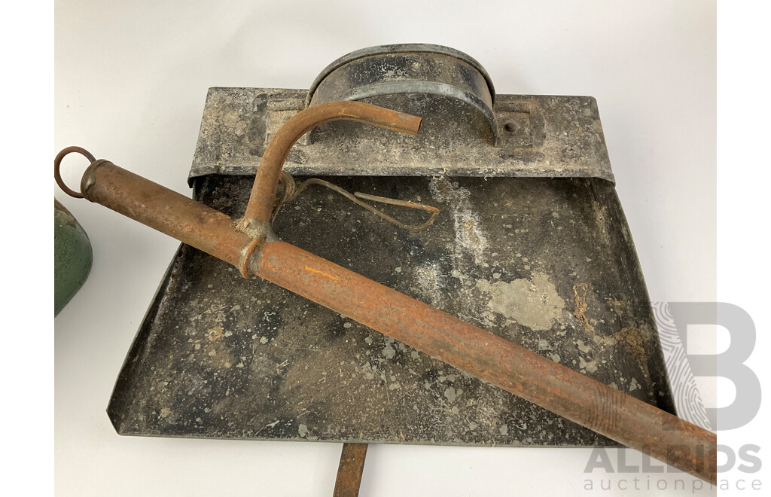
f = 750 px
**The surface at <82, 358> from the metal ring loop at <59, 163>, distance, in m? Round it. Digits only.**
0.13

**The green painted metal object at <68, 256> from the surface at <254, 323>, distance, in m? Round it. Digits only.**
0.13

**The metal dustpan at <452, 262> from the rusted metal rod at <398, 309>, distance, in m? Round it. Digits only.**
0.09

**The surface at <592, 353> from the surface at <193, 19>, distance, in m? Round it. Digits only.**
0.41

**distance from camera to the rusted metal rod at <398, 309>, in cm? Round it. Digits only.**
41

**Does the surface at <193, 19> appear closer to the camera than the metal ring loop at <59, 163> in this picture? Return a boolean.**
False

